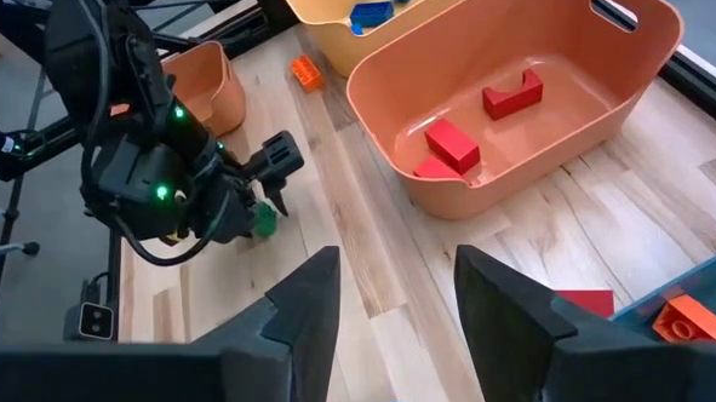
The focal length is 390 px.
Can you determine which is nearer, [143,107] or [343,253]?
[143,107]

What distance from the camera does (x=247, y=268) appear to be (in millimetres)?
486

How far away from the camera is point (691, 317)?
0.270 m

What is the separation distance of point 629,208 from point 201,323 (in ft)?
1.575

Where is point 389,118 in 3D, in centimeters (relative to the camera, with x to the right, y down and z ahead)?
(3.8, -10.0, 47.4)

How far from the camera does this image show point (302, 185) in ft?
1.711

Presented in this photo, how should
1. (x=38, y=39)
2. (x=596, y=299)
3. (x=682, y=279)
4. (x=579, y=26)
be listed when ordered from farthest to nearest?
(x=38, y=39) → (x=579, y=26) → (x=596, y=299) → (x=682, y=279)

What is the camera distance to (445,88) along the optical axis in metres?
0.485

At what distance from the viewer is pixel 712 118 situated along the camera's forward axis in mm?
394

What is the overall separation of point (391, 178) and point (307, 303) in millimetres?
415

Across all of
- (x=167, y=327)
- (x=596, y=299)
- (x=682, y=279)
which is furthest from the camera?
(x=167, y=327)

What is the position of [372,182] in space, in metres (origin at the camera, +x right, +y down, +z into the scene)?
(0.018, -0.023, 0.488)

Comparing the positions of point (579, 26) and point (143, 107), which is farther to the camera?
point (579, 26)

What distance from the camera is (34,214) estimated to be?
2133 millimetres

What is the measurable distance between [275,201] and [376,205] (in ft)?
0.393

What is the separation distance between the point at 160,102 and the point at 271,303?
0.291 m

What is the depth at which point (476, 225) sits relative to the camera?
41.8 centimetres

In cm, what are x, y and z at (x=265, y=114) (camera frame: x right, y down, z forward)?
(-14.6, -13.7, 61.7)

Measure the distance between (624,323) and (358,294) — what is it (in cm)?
24.0

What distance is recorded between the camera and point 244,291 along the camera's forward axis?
471mm

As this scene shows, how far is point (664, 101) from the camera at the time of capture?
0.418 metres

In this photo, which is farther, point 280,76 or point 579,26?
point 280,76

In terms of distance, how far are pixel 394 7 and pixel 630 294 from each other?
523 millimetres
